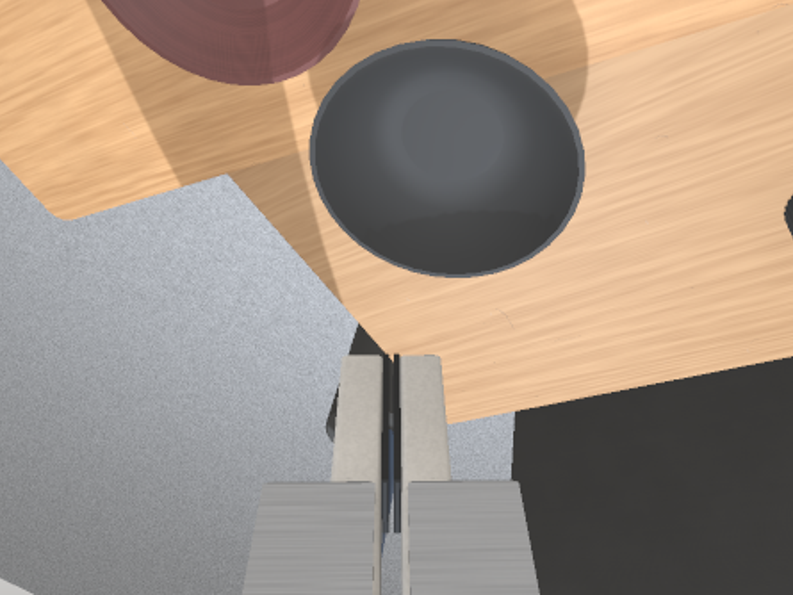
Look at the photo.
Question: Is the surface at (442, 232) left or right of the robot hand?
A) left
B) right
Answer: B) right

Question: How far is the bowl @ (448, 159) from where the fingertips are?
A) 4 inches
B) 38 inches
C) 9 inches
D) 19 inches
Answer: C) 9 inches

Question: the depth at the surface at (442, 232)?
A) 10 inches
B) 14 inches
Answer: B) 14 inches

